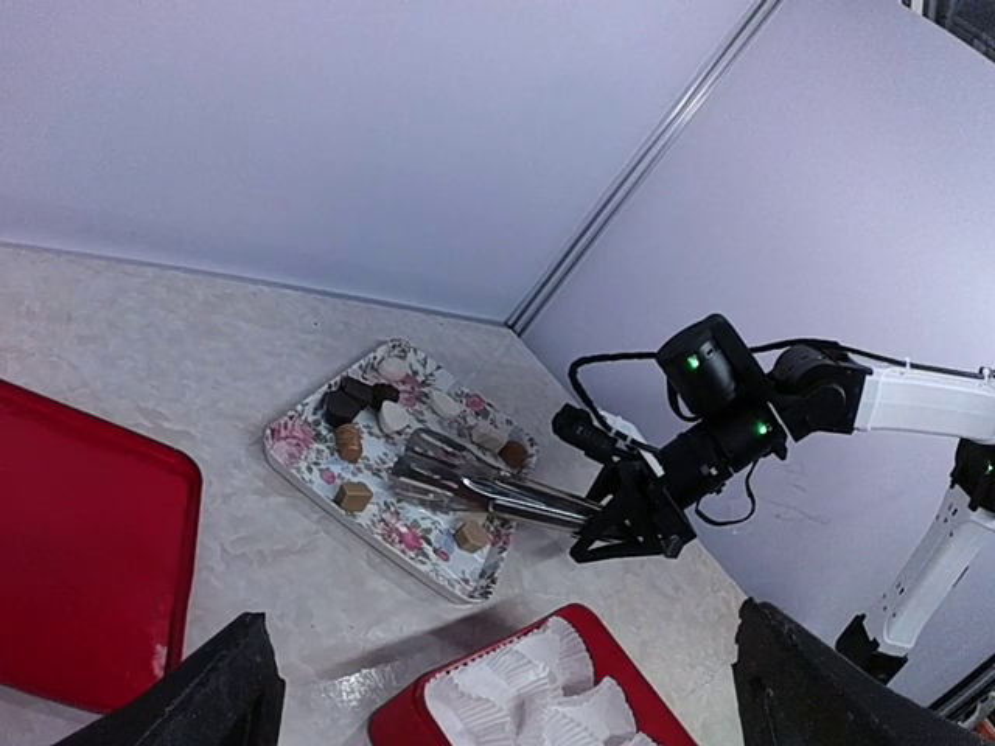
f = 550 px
(1) Which way, and how far, should the hand shift sideways to be centered on the floral tray at column 303, row 439? Answer in a sentence.
Solution: Compared with the fingertips, the floral tray at column 303, row 439 sits off to the side by 0.158 m left.
(2) Measured only along the gripper's pointing direction, how far away from the fingertips is the floral tray at column 303, row 439? Answer in a sentence.
Solution: The floral tray at column 303, row 439 lies ahead of the gripper tips, along the gripper axis, by 0.298 m.
